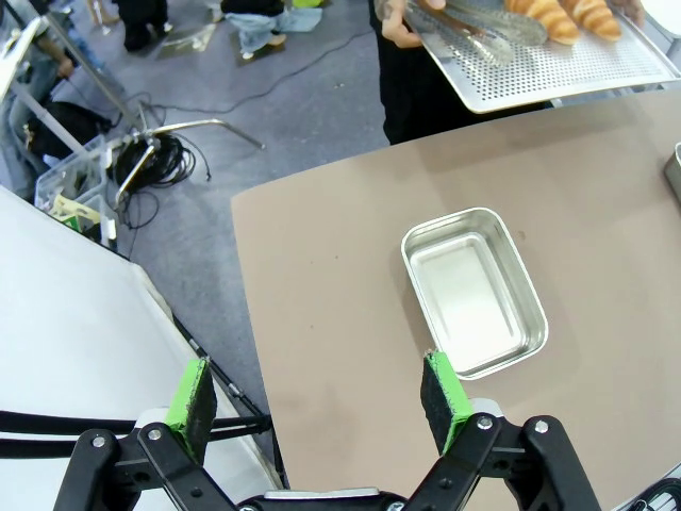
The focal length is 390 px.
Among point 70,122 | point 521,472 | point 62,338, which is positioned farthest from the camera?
point 70,122

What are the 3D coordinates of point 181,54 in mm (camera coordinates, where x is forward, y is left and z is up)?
(2103, 968, 1341)

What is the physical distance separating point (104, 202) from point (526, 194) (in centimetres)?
180.9

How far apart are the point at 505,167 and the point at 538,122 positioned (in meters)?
0.113

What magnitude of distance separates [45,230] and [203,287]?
0.685 meters

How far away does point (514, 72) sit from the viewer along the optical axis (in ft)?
1.215

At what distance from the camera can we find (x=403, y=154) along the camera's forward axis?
536 mm

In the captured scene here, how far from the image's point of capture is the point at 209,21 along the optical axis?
2.181m

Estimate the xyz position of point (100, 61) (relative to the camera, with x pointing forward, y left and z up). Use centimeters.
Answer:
(232.3, 179.2, 156.7)

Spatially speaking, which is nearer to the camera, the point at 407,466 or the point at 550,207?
the point at 407,466

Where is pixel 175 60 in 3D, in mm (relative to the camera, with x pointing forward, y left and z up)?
(2096, 1005, 1302)

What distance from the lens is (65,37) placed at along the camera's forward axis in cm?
110.0

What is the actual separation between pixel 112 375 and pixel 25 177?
1909 millimetres

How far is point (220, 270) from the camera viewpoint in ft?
5.051

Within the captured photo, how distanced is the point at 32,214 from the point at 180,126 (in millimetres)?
942

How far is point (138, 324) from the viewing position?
123.6 centimetres

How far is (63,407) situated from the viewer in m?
0.616

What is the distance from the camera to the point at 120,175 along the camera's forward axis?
1.766 metres

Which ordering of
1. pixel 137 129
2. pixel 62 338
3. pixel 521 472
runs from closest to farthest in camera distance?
pixel 521 472 < pixel 62 338 < pixel 137 129

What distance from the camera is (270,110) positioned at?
1.777 m

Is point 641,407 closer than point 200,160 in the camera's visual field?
Yes

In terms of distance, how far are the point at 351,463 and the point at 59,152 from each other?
2.471 meters

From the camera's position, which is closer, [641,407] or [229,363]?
[641,407]
